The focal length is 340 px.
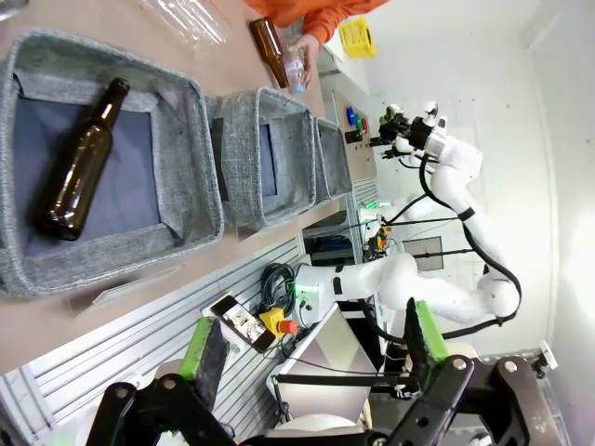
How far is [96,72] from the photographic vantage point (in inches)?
12.06

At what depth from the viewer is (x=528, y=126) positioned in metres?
2.810

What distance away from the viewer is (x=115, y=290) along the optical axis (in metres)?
0.269

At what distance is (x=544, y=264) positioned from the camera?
2.993 metres

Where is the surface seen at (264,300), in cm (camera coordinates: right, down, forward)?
(-9.3, 20.0, 91.3)

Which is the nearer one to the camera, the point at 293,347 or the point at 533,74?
the point at 293,347

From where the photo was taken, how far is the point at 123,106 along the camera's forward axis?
36.9 cm

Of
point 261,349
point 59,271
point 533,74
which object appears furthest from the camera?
point 533,74

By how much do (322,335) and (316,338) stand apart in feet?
0.147

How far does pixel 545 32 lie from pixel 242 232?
10.756 ft

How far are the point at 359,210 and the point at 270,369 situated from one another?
1.430 metres

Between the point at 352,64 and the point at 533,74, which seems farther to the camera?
the point at 533,74

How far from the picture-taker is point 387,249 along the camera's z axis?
2776 mm

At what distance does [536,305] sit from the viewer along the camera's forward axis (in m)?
3.097

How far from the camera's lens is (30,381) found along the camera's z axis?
0.314 metres

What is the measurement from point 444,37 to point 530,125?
1.304 meters

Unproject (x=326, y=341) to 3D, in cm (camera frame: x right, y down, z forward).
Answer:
(10.1, 40.0, 114.4)

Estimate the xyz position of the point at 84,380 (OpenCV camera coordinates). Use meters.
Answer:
(-0.320, 0.228, 0.396)

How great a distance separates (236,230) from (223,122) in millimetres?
202

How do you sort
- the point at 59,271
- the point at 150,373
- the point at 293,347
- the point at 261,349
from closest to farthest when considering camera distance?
the point at 59,271
the point at 150,373
the point at 261,349
the point at 293,347

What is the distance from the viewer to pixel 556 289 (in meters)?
2.967

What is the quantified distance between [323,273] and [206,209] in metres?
0.680

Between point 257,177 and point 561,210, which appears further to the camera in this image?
point 561,210
